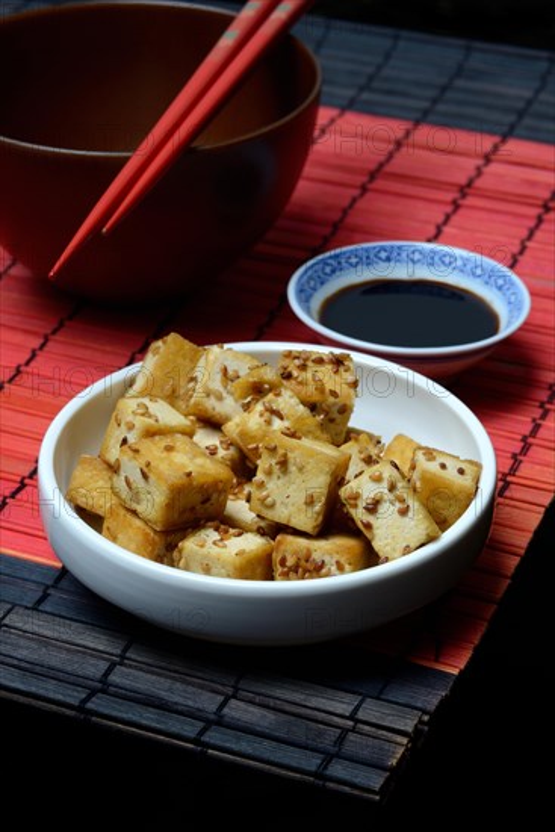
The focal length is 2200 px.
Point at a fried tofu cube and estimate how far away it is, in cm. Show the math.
Position in the image: (171, 481)
Endpoints: (115, 469), (227, 493)
Span in the image = √((227 − 115)² + (493 − 469)²) = 115 px
Physical span ≈ 3.5 cm
Depth = focal length × physical span ÷ span in the image = 2200 × 3.5 ÷ 115 = 67.0 cm
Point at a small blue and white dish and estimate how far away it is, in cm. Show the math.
Position in the image: (412, 304)
Endpoints: (288, 292), (527, 313)
Span in the image = √((527 − 288)² + (313 − 292)²) = 240 px
Physical span ≈ 8.9 cm
Depth = focal length × physical span ÷ span in the image = 2200 × 8.9 ÷ 240 = 81.6 cm
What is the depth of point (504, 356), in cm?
82.2
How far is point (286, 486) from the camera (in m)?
0.671
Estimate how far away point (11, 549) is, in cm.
72.3
